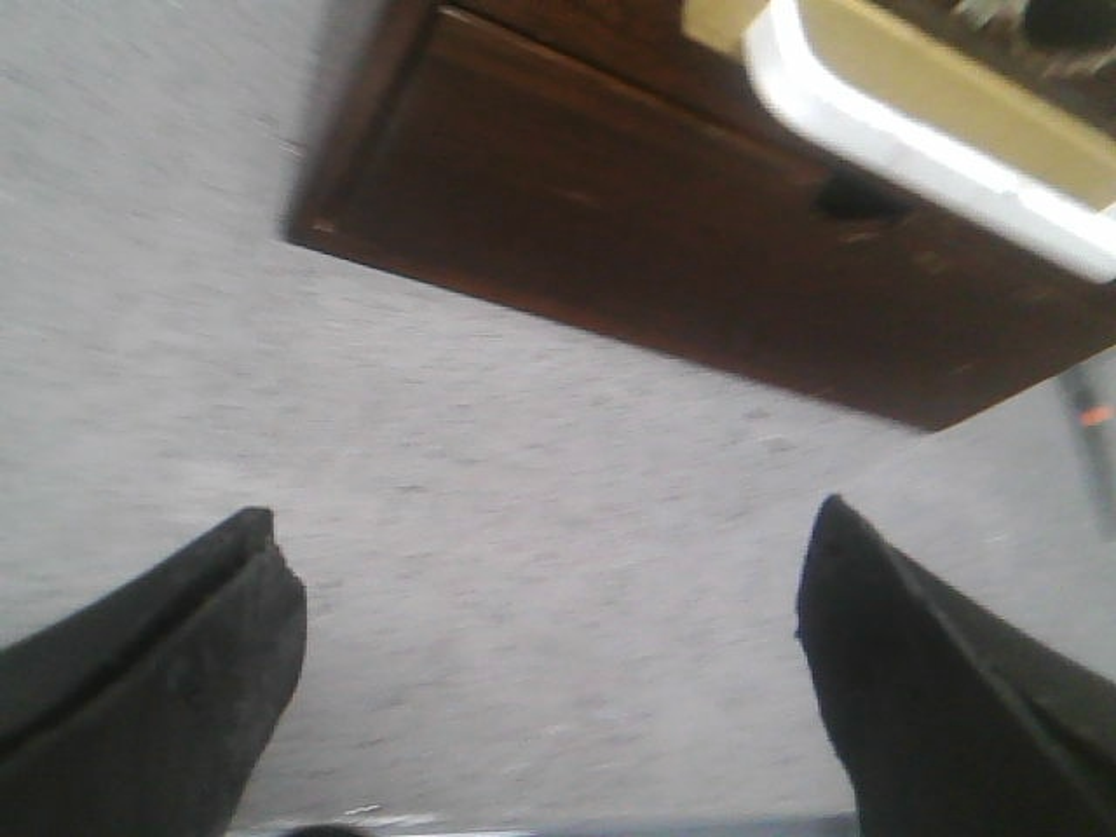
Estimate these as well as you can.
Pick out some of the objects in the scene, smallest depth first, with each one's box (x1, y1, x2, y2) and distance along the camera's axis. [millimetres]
1. white plastic object: [743, 0, 1116, 284]; 221 mm
2. brown wooden box: [291, 0, 1116, 429]; 273 mm

